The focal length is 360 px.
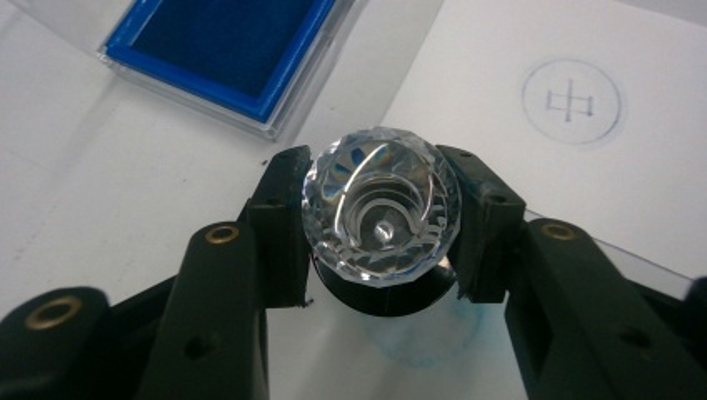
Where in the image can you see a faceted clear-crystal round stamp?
(381,215)

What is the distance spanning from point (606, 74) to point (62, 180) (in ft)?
0.787

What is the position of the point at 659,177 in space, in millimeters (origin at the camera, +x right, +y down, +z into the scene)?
(118, -9, 138)

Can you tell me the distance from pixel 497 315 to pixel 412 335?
0.104 ft

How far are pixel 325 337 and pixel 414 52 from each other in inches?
4.95

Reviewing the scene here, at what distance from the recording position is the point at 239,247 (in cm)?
7.3

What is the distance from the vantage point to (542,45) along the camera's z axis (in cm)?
15.6

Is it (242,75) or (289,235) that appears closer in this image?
(289,235)

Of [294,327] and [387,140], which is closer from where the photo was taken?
[387,140]

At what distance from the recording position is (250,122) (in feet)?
0.476

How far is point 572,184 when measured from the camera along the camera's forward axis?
140mm

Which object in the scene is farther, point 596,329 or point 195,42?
point 195,42

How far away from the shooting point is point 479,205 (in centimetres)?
8.4

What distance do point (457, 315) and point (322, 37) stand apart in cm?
12.6

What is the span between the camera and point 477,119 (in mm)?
150

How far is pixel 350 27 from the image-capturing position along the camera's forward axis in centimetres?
16.7

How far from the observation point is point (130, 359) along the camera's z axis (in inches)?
2.53

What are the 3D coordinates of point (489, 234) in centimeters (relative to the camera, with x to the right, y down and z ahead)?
(3.2, 0.8, 8.3)
